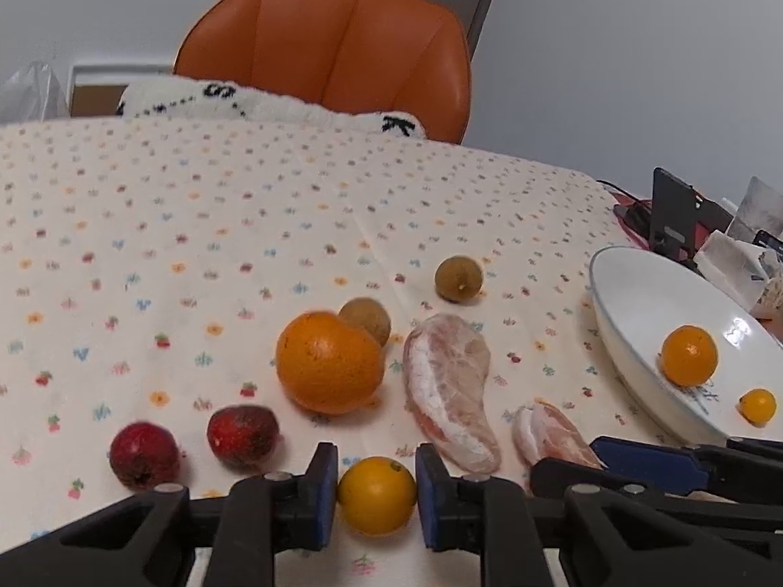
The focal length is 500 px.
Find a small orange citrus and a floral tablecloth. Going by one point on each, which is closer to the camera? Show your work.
Small orange citrus: pixel (377, 495), depth ≈ 13.6 cm
Floral tablecloth: pixel (114, 263), depth ≈ 24.0 cm
Depths: 13.6 < 24.0
Closer to the camera: small orange citrus
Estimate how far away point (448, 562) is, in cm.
16.6
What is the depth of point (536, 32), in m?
1.322
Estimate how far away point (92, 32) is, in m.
1.170
